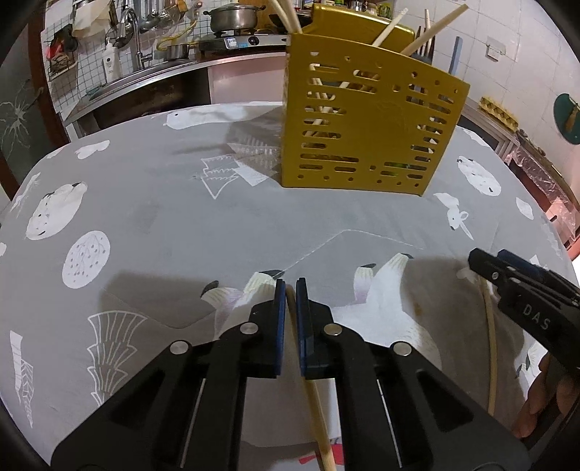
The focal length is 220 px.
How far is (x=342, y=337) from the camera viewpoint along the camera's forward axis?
0.07 metres

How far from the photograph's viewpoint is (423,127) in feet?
0.49

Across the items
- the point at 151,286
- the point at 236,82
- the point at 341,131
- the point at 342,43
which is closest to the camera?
the point at 342,43

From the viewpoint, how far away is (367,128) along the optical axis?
15.4 centimetres

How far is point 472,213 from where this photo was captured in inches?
7.77

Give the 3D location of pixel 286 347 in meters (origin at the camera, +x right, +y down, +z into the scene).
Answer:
(-0.002, 0.066, 0.114)

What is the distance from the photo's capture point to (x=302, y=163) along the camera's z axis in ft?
0.59

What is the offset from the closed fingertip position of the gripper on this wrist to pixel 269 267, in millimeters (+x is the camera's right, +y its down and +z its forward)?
(-13, -10, 17)

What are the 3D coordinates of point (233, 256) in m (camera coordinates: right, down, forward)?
(-0.038, 0.017, 0.150)

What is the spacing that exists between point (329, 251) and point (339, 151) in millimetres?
81

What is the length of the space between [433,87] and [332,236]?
14.6 centimetres

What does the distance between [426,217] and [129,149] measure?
0.36 meters

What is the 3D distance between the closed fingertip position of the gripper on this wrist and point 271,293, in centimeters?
1.3

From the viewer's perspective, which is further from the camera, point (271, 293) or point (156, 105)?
point (156, 105)

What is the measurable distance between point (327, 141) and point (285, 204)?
62 millimetres

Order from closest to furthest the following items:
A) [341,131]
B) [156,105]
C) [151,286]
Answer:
[151,286] < [341,131] < [156,105]

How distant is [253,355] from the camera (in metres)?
0.06

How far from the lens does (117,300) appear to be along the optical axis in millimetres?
117

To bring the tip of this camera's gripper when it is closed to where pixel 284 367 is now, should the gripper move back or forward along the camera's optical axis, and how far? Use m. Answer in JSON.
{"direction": "back", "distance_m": 0.023}

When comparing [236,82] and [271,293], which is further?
[236,82]

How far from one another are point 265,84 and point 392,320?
1181 millimetres

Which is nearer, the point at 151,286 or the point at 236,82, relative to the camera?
the point at 151,286

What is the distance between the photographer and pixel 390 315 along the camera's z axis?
0.419 ft

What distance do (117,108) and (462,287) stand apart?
109.0 centimetres

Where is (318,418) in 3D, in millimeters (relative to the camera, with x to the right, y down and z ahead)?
(15, 101, 88)

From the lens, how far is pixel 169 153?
217mm

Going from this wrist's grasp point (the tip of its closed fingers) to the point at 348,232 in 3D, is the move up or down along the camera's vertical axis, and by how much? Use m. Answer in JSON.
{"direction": "up", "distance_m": 0.033}
